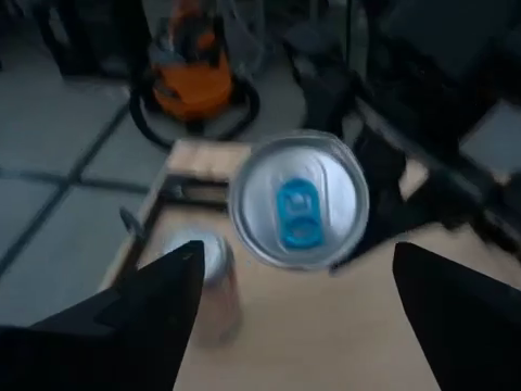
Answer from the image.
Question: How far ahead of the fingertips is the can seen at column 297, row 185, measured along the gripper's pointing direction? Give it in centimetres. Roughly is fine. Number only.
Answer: 3

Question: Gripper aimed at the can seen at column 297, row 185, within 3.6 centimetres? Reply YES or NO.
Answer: YES.

